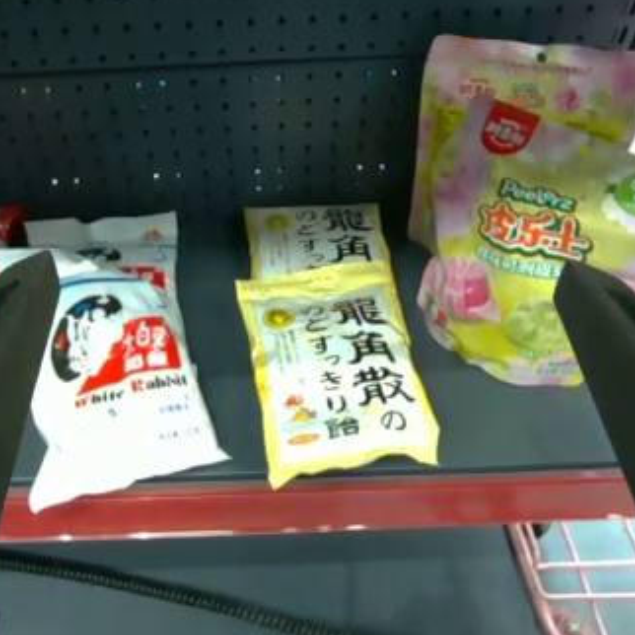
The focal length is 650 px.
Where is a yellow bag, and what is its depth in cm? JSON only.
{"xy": [346, 405], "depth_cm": 41.7}
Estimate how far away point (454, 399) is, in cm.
44.5
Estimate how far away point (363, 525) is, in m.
0.406
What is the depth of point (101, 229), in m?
0.518
